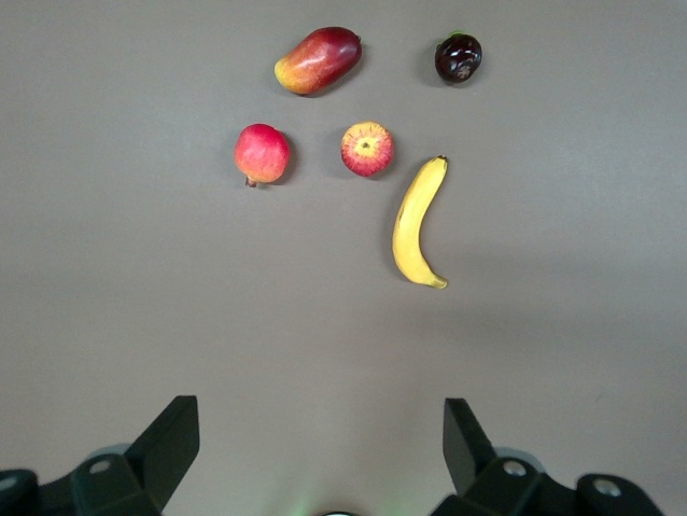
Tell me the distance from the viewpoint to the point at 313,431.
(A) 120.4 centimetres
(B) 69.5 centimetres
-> B
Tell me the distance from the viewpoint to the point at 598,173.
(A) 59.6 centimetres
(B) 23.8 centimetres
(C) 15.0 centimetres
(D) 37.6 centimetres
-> A
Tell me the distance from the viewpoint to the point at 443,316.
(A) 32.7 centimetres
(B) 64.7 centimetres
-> B
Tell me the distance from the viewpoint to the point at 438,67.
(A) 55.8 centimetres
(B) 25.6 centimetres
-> A
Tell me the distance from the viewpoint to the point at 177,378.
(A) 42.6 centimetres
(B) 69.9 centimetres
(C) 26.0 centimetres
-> B
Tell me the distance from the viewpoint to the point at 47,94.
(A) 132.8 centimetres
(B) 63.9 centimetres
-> B
